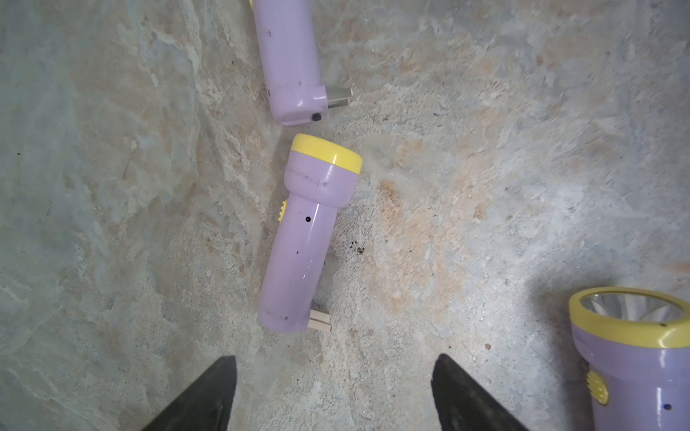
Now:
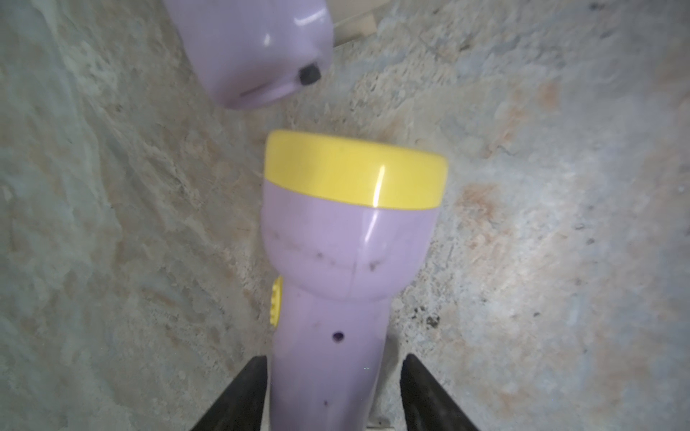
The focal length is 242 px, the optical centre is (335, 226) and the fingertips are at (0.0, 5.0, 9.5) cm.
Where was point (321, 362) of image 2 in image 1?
[298, 230]
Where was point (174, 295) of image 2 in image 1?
[218, 219]
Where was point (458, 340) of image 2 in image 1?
[372, 262]
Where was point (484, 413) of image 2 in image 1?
[383, 310]
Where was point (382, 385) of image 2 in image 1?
[329, 288]
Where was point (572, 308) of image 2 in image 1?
[427, 249]
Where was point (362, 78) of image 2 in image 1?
[340, 123]
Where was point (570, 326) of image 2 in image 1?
[426, 259]
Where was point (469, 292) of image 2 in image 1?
[379, 235]
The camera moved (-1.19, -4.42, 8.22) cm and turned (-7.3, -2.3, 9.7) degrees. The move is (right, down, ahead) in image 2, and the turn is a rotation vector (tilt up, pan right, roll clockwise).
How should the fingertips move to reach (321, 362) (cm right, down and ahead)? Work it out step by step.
In image 1: (298, 230)
Lens distortion: small
Without the rotation = (298, 230) rotated by (7.3, 2.3, -9.7) degrees = (306, 205)
Parallax in y = 205 - 362 = -157 px
Pixels from centre = 205 - 226 = -21 px
Depth = (focal length × move down - pixels from centre × move ahead) / parallax = (242 × (-4.42) - (-21) × 8.22) / (-157) = (-1069.64 - (-172.62)) / (-157) = -897.02 / (-157) = 5.7 cm
Right of the camera ≈ -0.3 cm
Down from the camera ≈ 3.0 cm
Offset = (right, down, depth) - fingertips = (-0.3, 3.0, 5.7) - (0.0, 5.0, 9.5) = (-0.3, -2.0, -3.8) cm
Would closing now pinch that exact spot? no
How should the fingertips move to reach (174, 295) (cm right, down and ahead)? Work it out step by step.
In image 1: (218, 219)
Lens distortion: small
Without the rotation = (218, 219) rotated by (7.3, 2.3, -9.7) degrees = (227, 207)
Parallax in y = 207 - 295 = -88 px
Pixels from centre = 207 - 226 = -19 px
Depth = (focal length × move down - pixels from centre × move ahead) / parallax = (242 × (-4.42) - (-19) × 8.22) / (-88) = (-1069.64 - (-156.18)) / (-88) = -913.46 / (-88) = 10.4 cm
Right of the camera ≈ -6.9 cm
Down from the camera ≈ 2.8 cm
Offset = (right, down, depth) - fingertips = (-6.9, 2.8, 10.4) - (0.0, 5.0, 9.5) = (-6.9, -2.2, 0.9) cm
Would closing now pinch that exact spot? no
